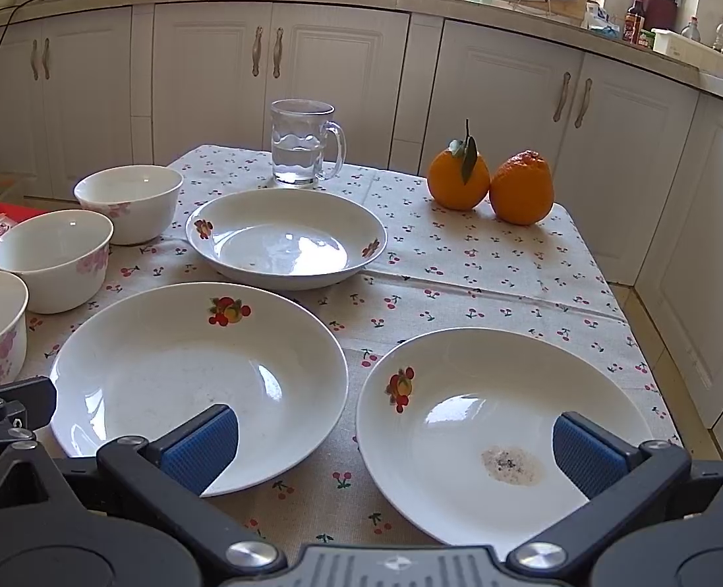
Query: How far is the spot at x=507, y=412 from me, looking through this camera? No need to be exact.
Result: approx. 0.3 metres
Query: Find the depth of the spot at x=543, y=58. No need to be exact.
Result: approx. 1.1 metres
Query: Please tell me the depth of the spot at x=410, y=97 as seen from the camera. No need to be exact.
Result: approx. 1.2 metres
